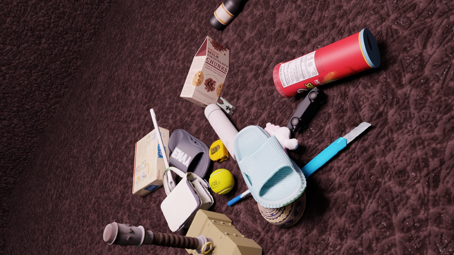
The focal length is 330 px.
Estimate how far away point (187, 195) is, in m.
0.896
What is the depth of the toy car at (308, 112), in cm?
73.6
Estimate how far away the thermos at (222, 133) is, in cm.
91.6
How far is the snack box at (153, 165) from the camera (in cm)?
116.3
